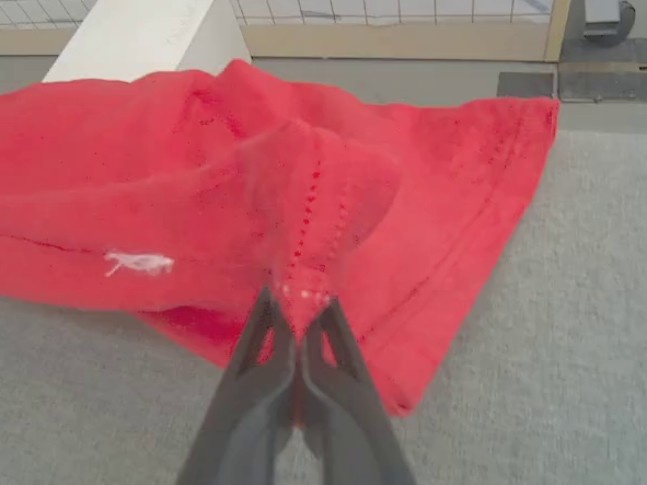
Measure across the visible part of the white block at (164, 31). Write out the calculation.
True size ≈ 26.5 cm
Opposite edges: (74, 35), (239, 29)
Size in pixels = sqrt((239 - 74)^2 + (35 - 29)^2) = 165 px
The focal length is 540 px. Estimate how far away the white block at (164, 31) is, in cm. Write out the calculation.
Depth = focal length * true size / size in pixels = 540 * 26.5 / 165 = 86.7 cm
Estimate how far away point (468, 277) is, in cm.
23.2
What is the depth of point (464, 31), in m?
0.771
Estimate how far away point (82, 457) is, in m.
0.232
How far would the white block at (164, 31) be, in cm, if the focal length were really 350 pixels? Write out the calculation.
Depth = focal length * true size / size in pixels = 350 * 26.5 / 165 = 56.2 cm
